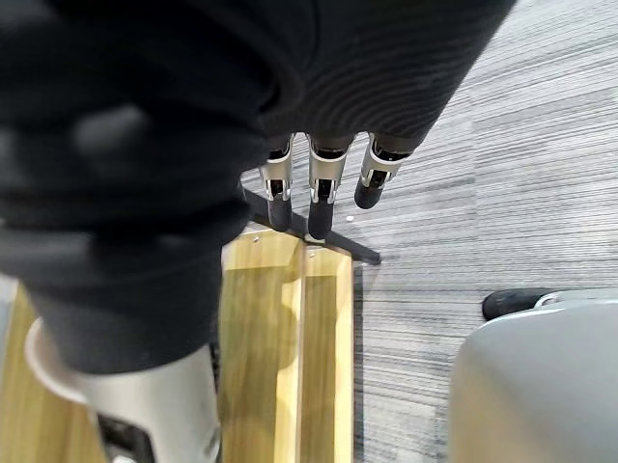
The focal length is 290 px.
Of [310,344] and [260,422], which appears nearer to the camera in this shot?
[260,422]

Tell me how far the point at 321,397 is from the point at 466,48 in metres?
0.557

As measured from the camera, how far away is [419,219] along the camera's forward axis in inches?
22.21

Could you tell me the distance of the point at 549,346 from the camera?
0.461 feet

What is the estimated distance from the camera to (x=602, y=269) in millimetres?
410

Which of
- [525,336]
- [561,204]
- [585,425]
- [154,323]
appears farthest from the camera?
[561,204]

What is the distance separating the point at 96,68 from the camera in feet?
0.110

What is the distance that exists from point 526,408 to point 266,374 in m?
0.312

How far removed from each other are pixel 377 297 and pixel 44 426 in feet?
1.738

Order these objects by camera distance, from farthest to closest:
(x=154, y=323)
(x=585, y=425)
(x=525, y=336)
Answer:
(x=525, y=336)
(x=585, y=425)
(x=154, y=323)

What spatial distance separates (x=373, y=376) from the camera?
56.7cm

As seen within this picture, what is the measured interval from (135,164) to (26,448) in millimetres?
461

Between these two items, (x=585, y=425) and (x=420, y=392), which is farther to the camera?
(x=420, y=392)

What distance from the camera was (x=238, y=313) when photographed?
425mm

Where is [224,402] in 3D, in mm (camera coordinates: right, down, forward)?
(-111, 229, 417)

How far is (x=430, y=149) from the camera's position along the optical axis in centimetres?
57.6

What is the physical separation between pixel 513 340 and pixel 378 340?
445mm

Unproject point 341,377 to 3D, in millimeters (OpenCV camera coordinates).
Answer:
(71, 236, 513)

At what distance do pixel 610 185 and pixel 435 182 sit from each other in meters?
0.247

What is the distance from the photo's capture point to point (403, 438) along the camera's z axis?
52.2 cm

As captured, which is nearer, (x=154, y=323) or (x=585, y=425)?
(x=154, y=323)

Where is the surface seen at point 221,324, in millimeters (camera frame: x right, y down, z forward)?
(-121, 123, 441)

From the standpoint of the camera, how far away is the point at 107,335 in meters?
0.047
